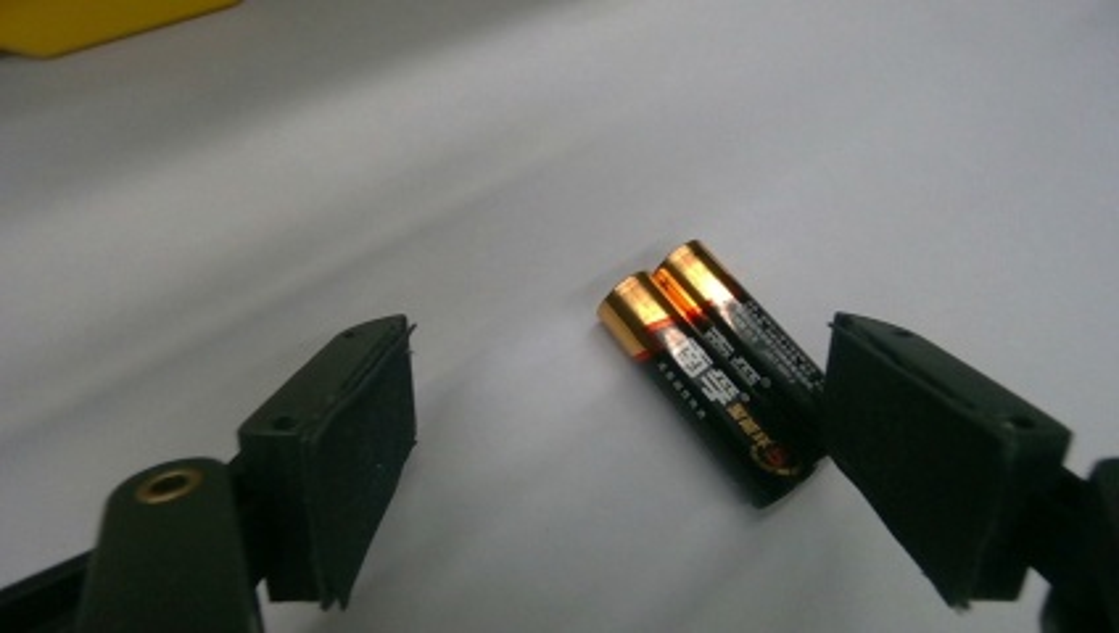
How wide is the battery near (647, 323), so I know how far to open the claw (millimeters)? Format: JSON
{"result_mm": 13}

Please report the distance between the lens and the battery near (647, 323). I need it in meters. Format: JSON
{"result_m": 0.115}

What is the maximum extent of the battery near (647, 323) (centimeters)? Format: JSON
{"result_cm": 5.0}

